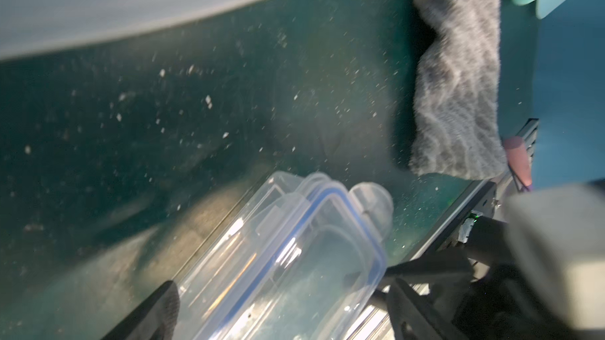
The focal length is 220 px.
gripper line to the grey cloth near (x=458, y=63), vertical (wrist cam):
7.1 cm up
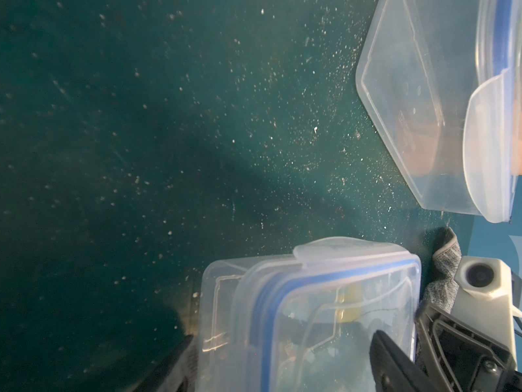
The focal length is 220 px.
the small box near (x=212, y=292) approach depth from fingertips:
1.5 cm
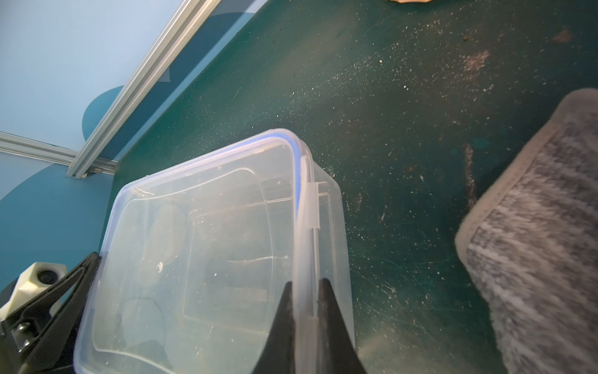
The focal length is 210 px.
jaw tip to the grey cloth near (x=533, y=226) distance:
11.1 cm
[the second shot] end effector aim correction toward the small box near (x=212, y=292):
3.4 cm left / 0.9 cm up
